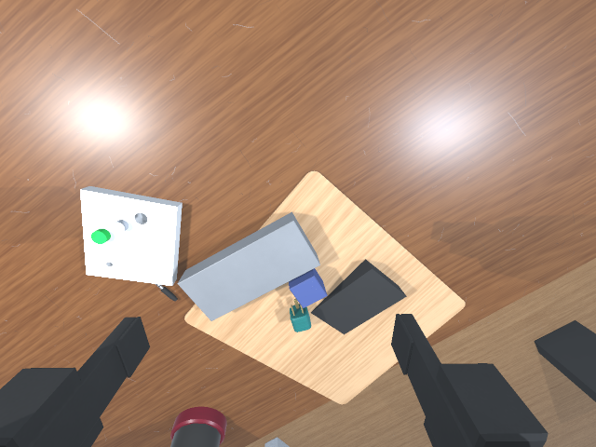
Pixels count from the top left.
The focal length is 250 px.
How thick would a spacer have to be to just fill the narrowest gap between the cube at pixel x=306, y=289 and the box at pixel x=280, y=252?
0.007 m
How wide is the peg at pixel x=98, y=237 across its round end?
0.016 m
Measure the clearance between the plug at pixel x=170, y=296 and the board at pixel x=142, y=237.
0.006 m
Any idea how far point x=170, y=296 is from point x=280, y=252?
0.171 m
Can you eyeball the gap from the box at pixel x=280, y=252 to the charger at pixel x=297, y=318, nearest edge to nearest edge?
0.043 m
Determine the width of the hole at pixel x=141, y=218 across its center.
0.014 m
